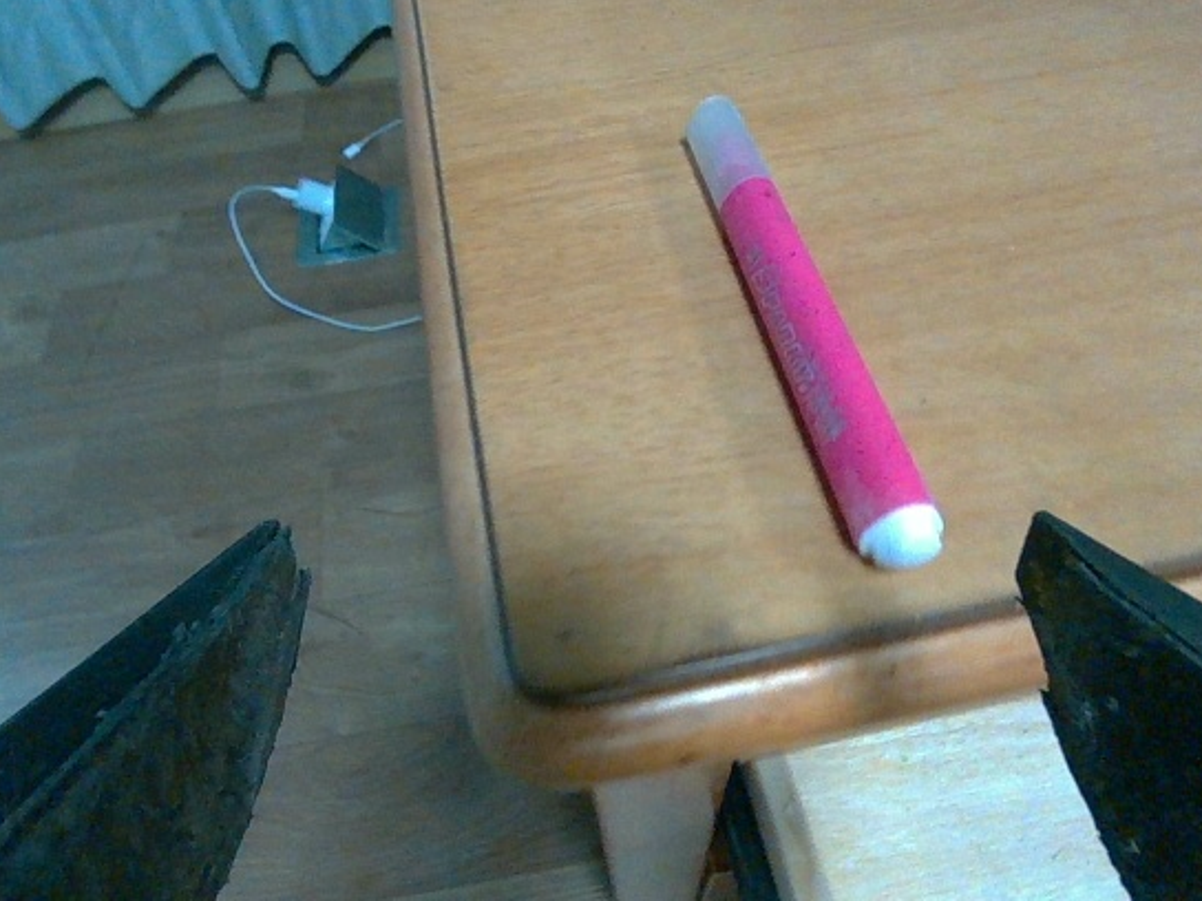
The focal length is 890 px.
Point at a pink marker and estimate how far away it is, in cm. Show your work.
Position in the image: (812, 334)
Edges: (772, 353), (841, 318)
Apparent size = √((841 − 772)² + (353 − 318)²) = 77 px
Real size ≈ 1.6 cm
Distance from the camera = focal length × real size / apparent size = 890 × 1.6 / 77 = 18.5 cm
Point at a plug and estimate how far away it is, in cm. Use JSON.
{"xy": [314, 195], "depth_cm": 101.4}
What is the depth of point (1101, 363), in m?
0.187
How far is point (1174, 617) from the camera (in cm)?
8.0
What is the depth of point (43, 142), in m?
1.171
